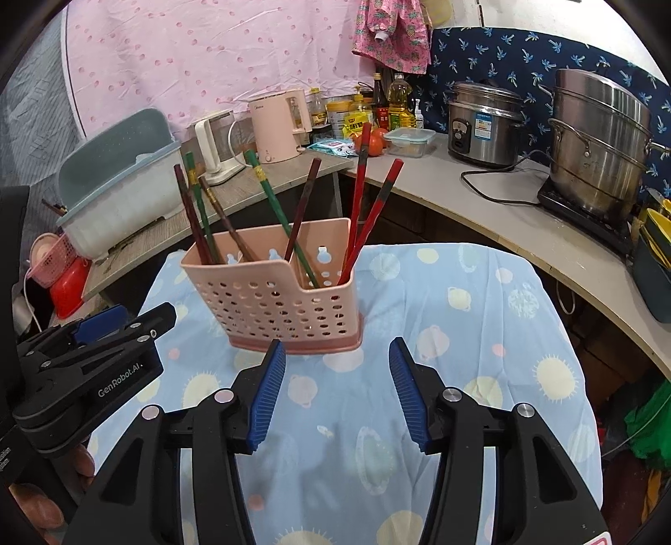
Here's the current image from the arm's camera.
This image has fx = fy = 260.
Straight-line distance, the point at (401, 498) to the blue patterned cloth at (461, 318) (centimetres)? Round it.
23
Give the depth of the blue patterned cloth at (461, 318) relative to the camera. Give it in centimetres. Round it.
31
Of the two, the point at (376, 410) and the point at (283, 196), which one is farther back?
point at (283, 196)
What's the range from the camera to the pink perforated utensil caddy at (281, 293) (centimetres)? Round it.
25
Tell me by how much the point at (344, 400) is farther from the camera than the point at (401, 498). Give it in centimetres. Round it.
9
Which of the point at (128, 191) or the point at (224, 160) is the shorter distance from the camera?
point at (128, 191)
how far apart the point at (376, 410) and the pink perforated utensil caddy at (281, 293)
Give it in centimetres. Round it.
16
